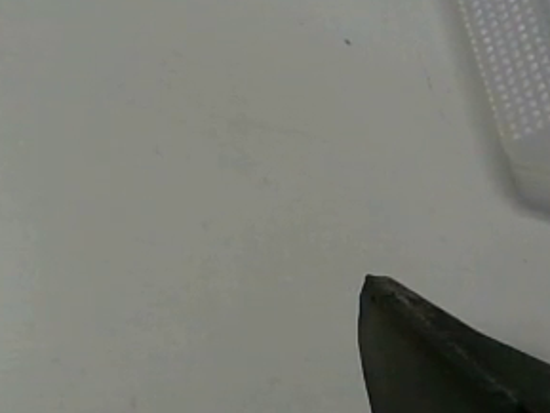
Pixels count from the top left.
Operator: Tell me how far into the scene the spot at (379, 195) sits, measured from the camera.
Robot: The depth is 59.5 cm.
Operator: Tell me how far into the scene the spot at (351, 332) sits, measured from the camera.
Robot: The depth is 51.6 cm.
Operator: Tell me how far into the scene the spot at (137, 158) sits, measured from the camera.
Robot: The depth is 43.4 cm.
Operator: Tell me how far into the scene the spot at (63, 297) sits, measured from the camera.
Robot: The depth is 36.9 cm.
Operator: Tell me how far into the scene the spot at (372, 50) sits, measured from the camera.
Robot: The depth is 65.9 cm.
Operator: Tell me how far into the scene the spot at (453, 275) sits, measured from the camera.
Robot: The depth is 62.9 cm.
